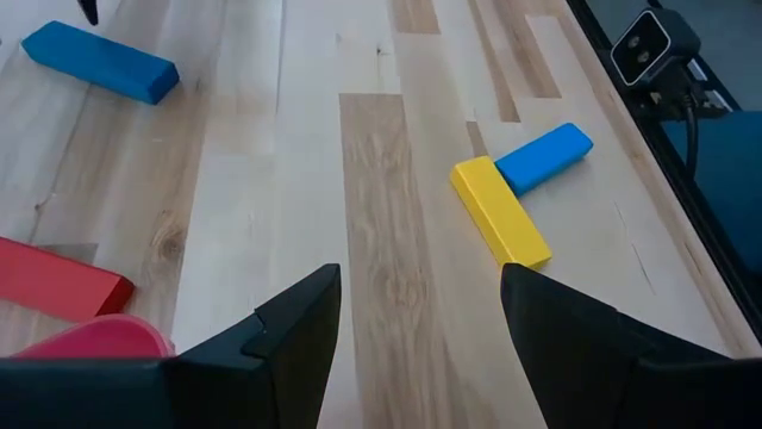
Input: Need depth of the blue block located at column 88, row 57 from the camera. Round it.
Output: 24 cm
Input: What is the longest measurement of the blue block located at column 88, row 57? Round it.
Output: 10 cm
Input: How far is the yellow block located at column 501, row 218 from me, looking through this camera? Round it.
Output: 22 cm
